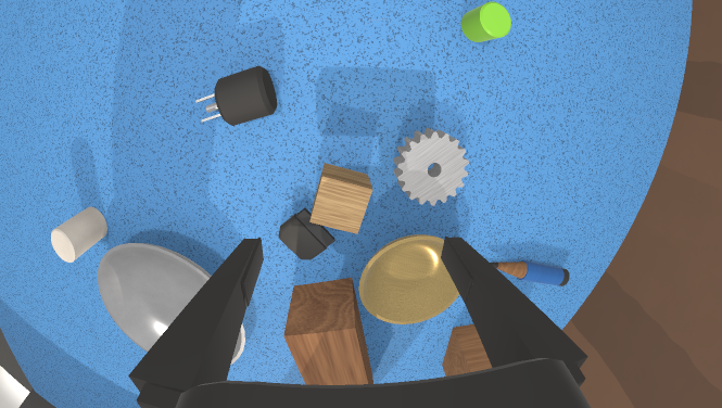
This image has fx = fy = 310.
(1) Going by depth from the camera, is the bowl located at (x=407, y=281) the nearer one relative to the cylinder located at (x=486, y=22)? Reply YES or NO.
Solution: NO
(2) Please determine whether the block located at (x=341, y=199) is closer to the camera than the marker located at (x=534, y=272). Reply YES or NO.
Solution: YES
(3) Tell me the distance from the viewpoint to the gear located at (x=439, y=174).
Solution: ~19.6 cm
(4) Which one's further back, pixel (x=305, y=17) or pixel (x=475, y=151)?
Solution: pixel (x=475, y=151)
(5) Now find how far the gear located at (x=439, y=174) is from the marker located at (x=534, y=272).
Solution: ~13.7 cm
(6) Which is the more faraway one, pixel (x=308, y=270) or pixel (x=408, y=16)?
Solution: pixel (x=308, y=270)
(7) If I'm looking through this camera, how far away is the plug located at (x=304, y=236)?
Solution: ~21.3 cm
